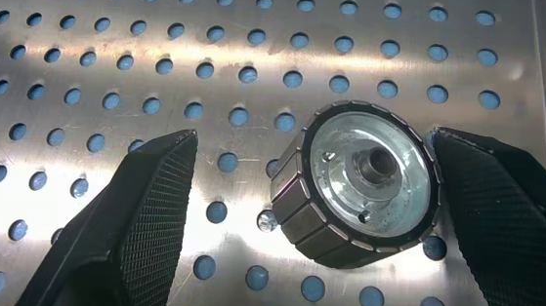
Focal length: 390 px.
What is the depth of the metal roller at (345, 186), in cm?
10.0
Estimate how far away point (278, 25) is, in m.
0.145
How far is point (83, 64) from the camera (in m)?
0.143
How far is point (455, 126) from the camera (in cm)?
12.2
